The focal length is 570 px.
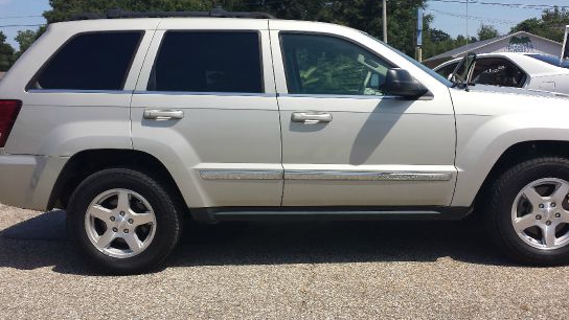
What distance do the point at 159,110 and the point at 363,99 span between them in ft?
4.93

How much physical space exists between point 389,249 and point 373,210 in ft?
2.14

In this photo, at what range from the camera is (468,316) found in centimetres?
347

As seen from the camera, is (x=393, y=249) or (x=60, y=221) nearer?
(x=393, y=249)

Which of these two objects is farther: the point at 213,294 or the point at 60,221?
the point at 60,221

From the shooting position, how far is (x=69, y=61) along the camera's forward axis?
14.4ft

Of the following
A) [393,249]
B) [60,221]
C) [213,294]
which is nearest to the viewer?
[213,294]

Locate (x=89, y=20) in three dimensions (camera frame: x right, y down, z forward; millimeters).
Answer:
(-1542, -1105, 4517)

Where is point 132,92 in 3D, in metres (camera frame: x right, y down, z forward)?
(-1.13, -0.50, 4.24)

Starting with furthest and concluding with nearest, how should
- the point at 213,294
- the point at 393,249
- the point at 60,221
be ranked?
the point at 60,221
the point at 393,249
the point at 213,294

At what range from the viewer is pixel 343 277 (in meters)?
4.16

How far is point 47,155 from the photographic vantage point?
167 inches

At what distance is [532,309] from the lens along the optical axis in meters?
3.55

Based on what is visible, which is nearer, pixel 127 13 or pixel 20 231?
pixel 127 13

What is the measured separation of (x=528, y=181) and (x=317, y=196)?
62.3 inches

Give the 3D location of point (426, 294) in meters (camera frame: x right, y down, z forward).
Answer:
(0.96, 0.91, 3.82)

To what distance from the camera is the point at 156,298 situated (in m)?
3.91

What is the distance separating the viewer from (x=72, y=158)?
425 centimetres

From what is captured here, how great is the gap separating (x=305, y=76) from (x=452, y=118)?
1135 mm

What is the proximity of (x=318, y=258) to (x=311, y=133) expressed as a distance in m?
1.10

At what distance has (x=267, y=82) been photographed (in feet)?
13.9

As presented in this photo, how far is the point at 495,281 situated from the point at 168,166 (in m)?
2.50

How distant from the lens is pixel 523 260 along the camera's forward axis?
14.0 ft
